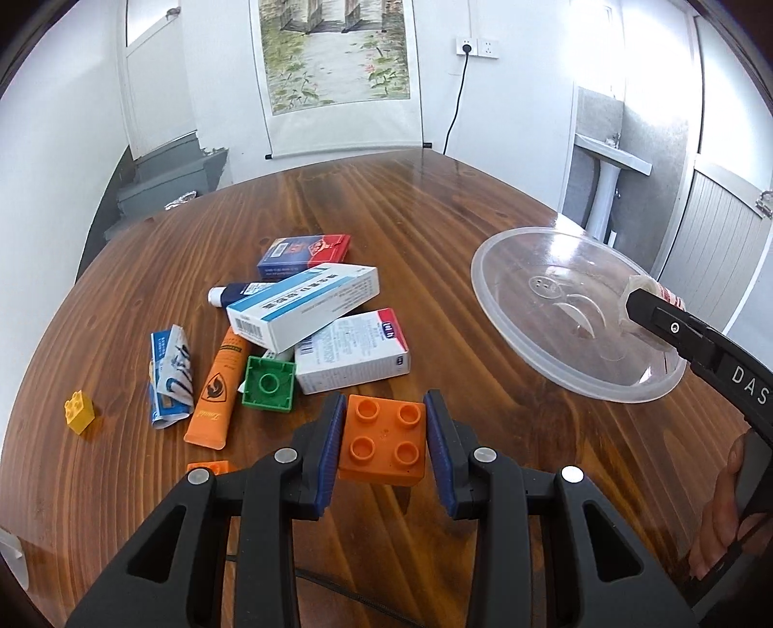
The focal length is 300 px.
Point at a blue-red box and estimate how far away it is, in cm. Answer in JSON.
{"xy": [291, 256], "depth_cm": 29.9}
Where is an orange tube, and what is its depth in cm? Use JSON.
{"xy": [207, 430], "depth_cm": 16.7}
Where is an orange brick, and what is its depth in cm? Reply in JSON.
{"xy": [385, 433], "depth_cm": 10.2}
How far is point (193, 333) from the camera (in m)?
0.252
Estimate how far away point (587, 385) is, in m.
0.146
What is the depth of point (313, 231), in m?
0.378
